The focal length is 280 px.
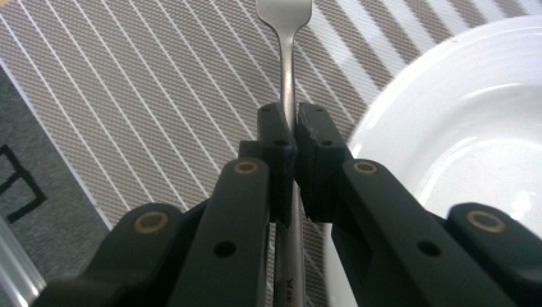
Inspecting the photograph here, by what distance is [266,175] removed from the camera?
0.251ft

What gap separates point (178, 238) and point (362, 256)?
1.76 inches

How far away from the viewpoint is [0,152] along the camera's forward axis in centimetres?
69.8

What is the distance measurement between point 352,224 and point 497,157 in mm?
125

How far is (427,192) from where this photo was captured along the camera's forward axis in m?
0.146

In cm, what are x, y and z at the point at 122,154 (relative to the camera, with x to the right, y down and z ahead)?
(-7.8, 0.0, 14.5)

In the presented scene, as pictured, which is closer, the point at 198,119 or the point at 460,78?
the point at 460,78

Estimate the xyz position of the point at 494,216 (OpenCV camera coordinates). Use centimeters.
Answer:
(5.1, 1.4, 6.3)

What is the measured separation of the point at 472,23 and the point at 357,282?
170mm

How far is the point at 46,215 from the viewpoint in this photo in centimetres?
71.1

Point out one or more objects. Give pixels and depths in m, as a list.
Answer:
- white plate (460, 140): 0.145 m
- metal fork (285, 58): 0.126 m
- striped placemat (159, 96): 0.148 m

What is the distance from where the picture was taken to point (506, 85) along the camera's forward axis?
12.8 cm

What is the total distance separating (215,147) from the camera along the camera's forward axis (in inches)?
5.80

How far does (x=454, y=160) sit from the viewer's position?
0.147 m

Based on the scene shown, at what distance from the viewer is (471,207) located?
0.066 metres

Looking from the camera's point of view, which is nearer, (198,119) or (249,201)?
(249,201)

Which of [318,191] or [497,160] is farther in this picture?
[497,160]

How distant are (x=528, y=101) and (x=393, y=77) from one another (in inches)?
2.55
